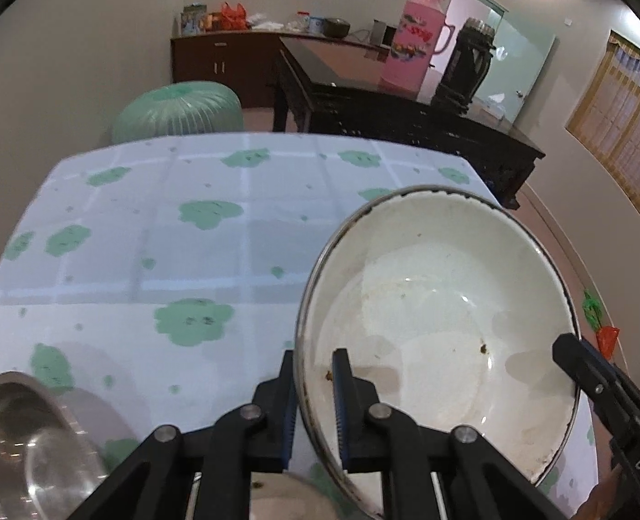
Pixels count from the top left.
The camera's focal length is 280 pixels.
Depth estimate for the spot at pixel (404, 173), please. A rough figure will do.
16 inches

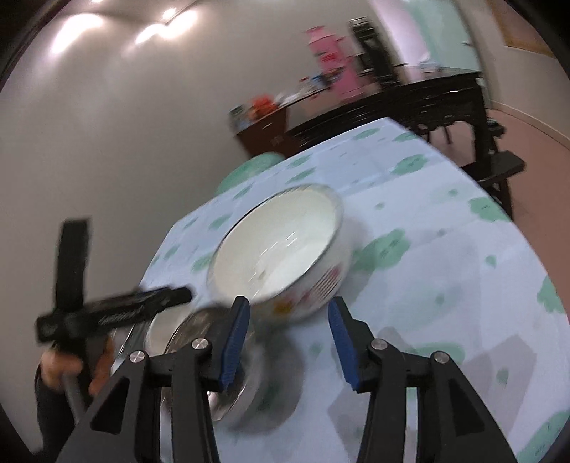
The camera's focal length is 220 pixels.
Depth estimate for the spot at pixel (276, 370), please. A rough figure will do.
7 inches

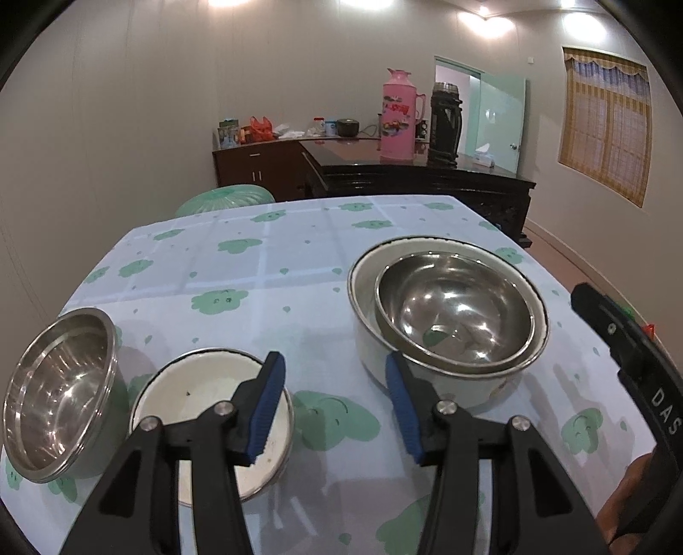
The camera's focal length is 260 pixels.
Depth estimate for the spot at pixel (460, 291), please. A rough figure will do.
8 inches

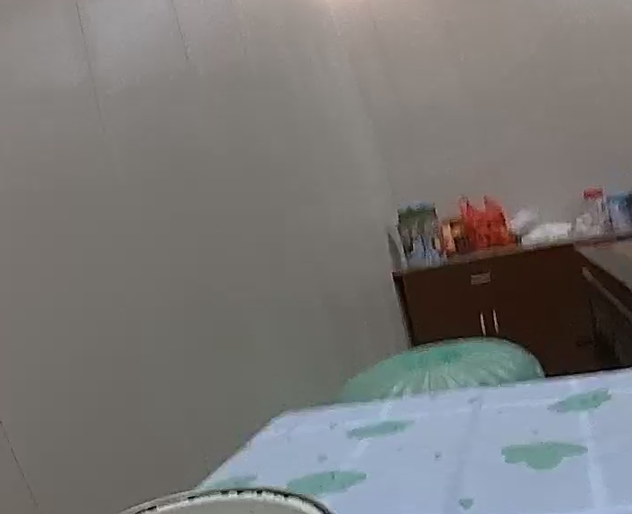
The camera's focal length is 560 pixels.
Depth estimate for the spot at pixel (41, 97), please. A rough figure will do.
32 inches

